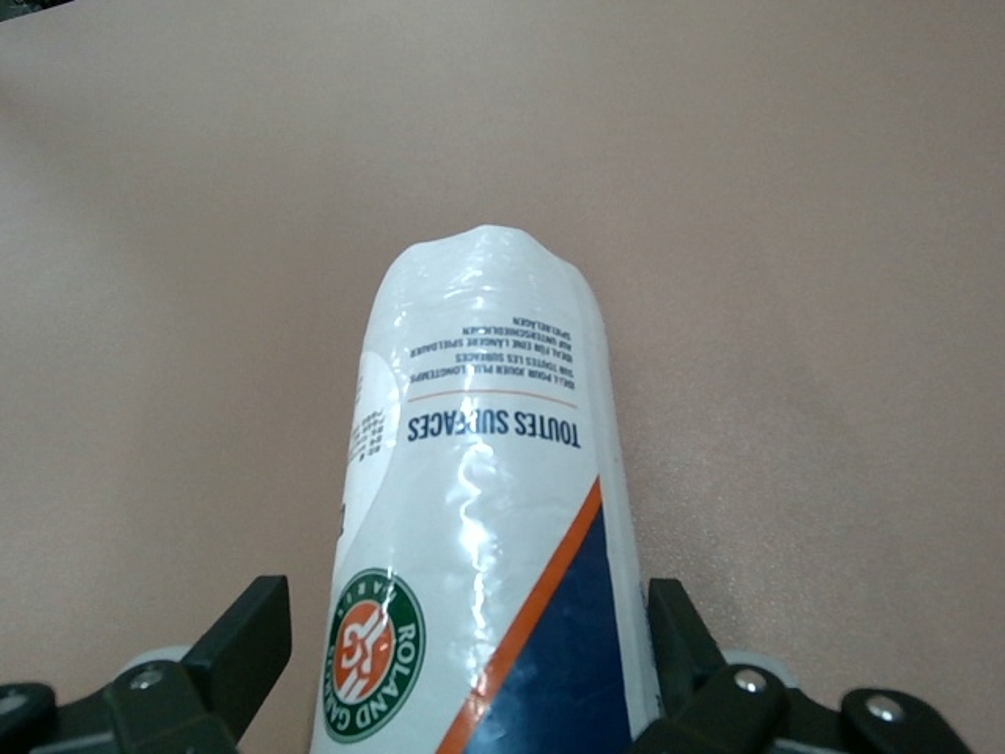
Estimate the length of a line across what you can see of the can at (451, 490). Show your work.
Real size ≈ 6.7 cm
Edge pixels: (344, 490), (625, 490)
Size in the image = 625 - 344 = 281 px
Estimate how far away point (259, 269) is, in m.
0.288
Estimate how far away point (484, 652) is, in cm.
11.3
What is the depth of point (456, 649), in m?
0.114
